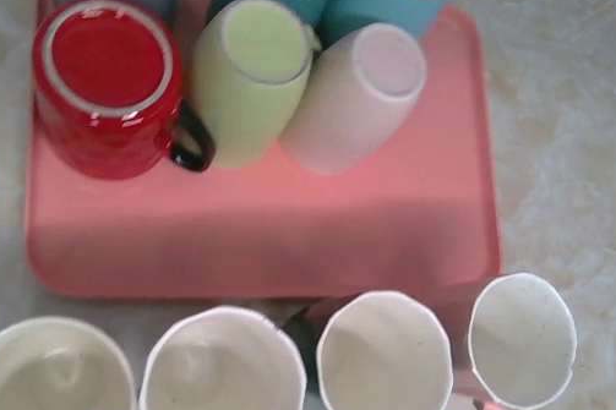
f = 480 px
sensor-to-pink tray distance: 36.9 centimeters.
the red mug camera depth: 26.4 centimeters.
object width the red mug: 9.4 centimeters.
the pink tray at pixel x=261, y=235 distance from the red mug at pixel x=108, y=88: 15.4 centimeters.
